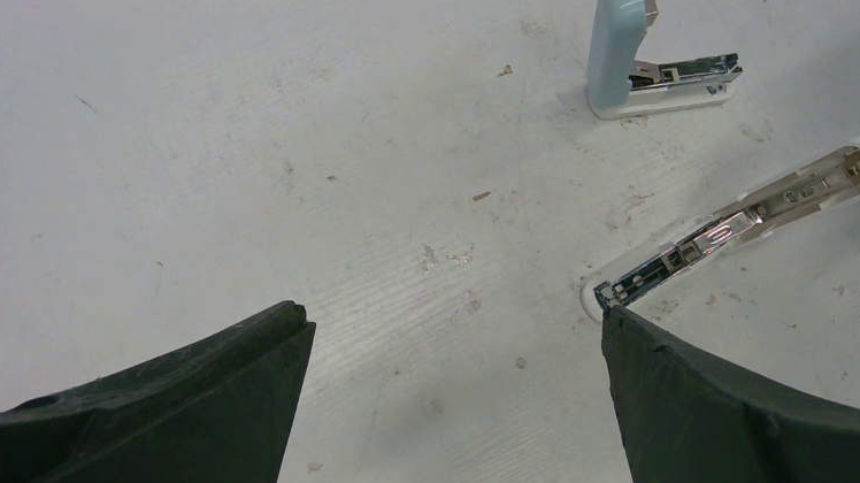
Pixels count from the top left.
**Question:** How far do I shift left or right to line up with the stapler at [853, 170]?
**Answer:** Right by 18.7 cm

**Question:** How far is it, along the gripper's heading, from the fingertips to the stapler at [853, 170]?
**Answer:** 10.1 cm

